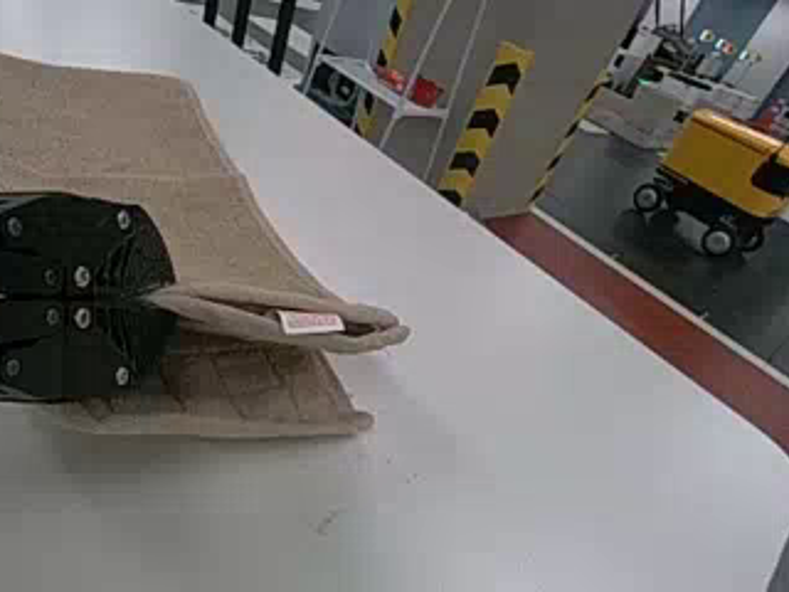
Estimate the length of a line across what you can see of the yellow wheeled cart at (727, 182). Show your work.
True size ≈ 77.2 cm
Opposite edges: (671, 143), (776, 217)
Size in pixels = √((776 − 671)² + (217 − 143)²) = 128 px
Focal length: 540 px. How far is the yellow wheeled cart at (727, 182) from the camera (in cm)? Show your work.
Distance from the camera = focal length × true size / size in pixels = 540 × 77.2 / 128 = 325.7 cm
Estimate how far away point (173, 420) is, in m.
0.222
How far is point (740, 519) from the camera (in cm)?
30.1
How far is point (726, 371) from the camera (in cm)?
227.8
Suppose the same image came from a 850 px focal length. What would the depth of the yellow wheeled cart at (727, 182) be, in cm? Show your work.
Distance from the camera = focal length × true size / size in pixels = 850 × 77.2 / 128 = 512.7 cm
